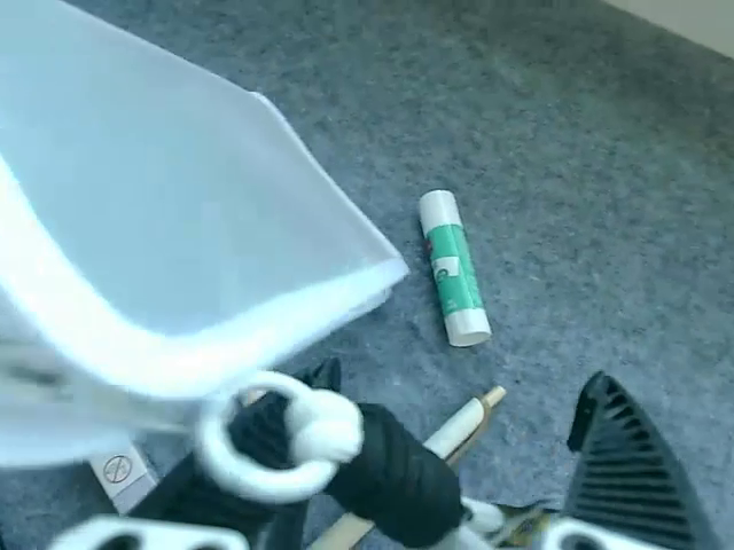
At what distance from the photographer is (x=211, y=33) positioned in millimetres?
343

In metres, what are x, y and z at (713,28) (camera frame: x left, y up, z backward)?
(-0.248, 0.184, -0.381)

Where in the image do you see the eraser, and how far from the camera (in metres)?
(120, 472), 0.201 metres

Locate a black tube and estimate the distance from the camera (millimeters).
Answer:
(390, 472), 91 millimeters

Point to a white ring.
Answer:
[265,448]

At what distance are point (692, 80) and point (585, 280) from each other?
203 millimetres

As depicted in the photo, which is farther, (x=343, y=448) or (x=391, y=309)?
(x=391, y=309)

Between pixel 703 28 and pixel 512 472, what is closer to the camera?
pixel 512 472

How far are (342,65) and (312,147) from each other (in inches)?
2.89

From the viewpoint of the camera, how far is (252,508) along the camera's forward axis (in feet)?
0.268

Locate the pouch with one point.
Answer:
(150, 229)

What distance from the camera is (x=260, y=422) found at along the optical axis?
100 mm

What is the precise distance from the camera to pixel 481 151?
319 mm

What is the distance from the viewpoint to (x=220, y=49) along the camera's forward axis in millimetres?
336

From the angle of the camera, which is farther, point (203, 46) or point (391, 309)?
point (203, 46)

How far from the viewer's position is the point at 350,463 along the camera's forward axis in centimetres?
9.0

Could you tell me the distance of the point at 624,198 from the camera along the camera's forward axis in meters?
0.313

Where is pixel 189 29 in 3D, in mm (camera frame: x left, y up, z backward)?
(125, 163, -343)

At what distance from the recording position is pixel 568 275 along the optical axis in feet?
0.926

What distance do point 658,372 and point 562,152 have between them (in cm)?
14.4
